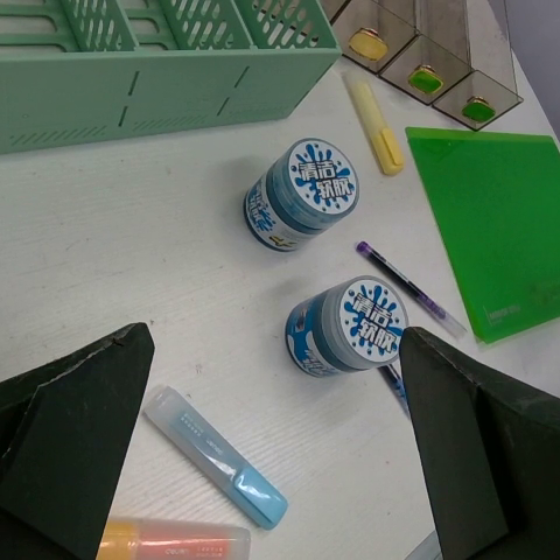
### Would it be wrong to say the gripper is to the left of the blue highlighter at (173, 414) in the wrist camera image?
yes

### To find the blue pen at (390, 378) in a copy of this photo flipped top-to-bottom, should you look on the left or right?
right

### In a 1x2 grid whose cells are indexed by decreasing x, which cell contains the orange highlighter at (131, 539), column 0 or column 1?
column 1

### Counting the orange highlighter at (131, 539) and the purple pen at (450, 323), how many lie further right in the image than the purple pen at (450, 323): one or none?
none

### With y measured upward from the image's bottom edge, is the y of the purple pen at (450, 323) less than the y of the blue highlighter at (173, 414)?
no

### If the purple pen at (450, 323) and the blue highlighter at (173, 414) were slid sideways until both sat on one line of sight from the camera, which would be hidden behind the other, the purple pen at (450, 323) or the blue highlighter at (173, 414)?
the purple pen

